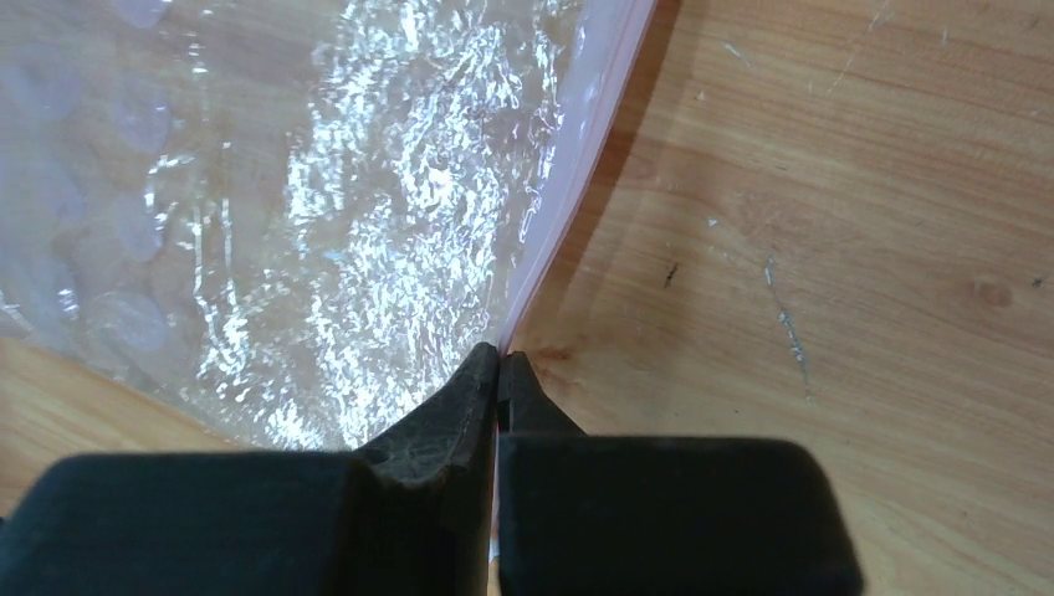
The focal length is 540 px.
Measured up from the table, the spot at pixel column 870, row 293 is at zero centimetres.
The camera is fourteen centimetres above the table.
